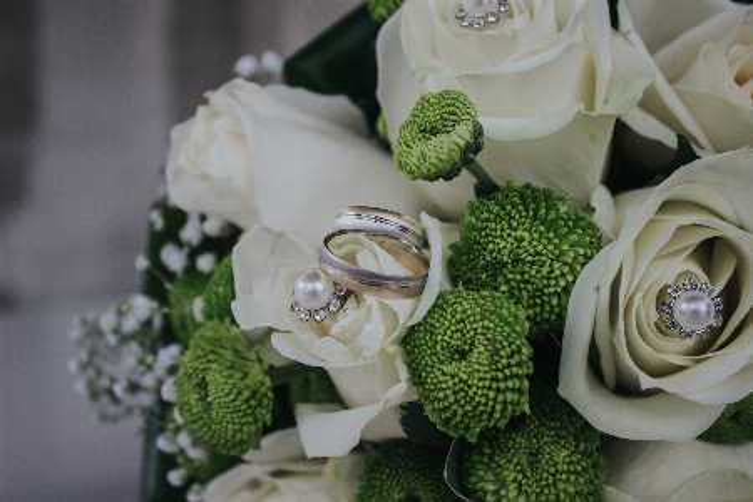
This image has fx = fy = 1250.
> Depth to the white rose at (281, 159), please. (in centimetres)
The white rose at (281, 159) sits 26.3 centimetres from the camera.
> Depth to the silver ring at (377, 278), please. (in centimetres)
The silver ring at (377, 278) sits 22.3 centimetres from the camera.
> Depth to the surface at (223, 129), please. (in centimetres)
The surface at (223, 129) sits 27.8 centimetres from the camera.
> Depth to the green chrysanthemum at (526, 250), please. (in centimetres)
The green chrysanthemum at (526, 250) sits 22.8 centimetres from the camera.
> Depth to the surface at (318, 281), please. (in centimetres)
The surface at (318, 281) sits 22.5 centimetres from the camera.
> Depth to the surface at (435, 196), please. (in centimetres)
The surface at (435, 196) sits 25.7 centimetres from the camera.
